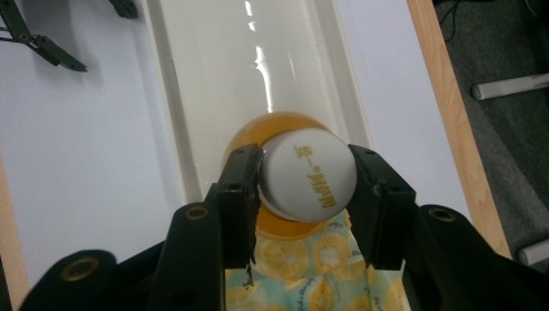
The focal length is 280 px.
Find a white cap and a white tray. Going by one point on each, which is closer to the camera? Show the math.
White cap: pixel (307, 167), depth ~ 9.0 cm
White tray: pixel (253, 55), depth ~ 32.1 cm
Depths: 9.0 < 32.1
Closer: white cap
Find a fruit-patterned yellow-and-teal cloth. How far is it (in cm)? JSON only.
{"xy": [311, 275], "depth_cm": 25.0}
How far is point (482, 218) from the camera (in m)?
0.413
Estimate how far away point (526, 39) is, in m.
1.363
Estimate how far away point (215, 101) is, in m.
0.305
